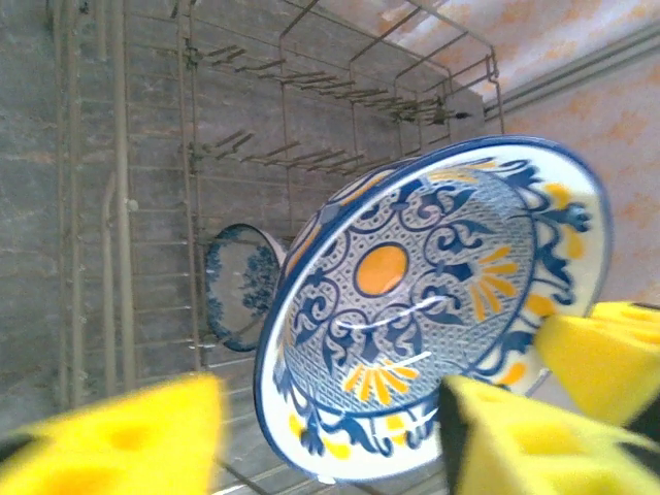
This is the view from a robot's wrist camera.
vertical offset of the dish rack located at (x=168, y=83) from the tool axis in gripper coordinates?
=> 4.4cm up
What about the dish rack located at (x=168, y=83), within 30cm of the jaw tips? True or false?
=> false
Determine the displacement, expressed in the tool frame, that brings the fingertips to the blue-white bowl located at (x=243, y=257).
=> 8.7cm to the left, 11.2cm down, 29.1cm forward
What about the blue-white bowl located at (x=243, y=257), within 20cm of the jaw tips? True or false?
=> false
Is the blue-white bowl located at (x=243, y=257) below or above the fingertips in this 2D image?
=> above
